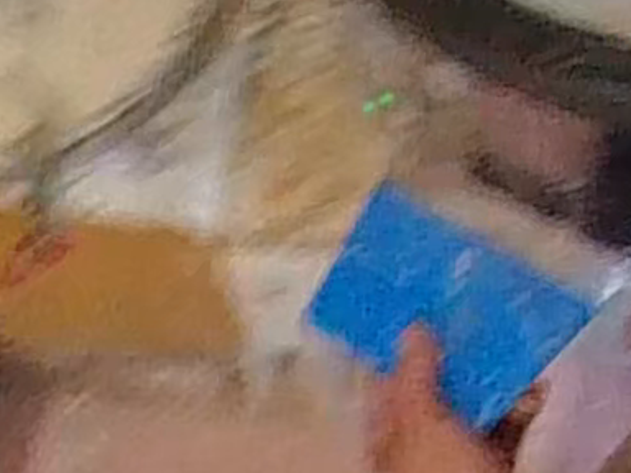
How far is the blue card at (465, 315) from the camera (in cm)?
55.6
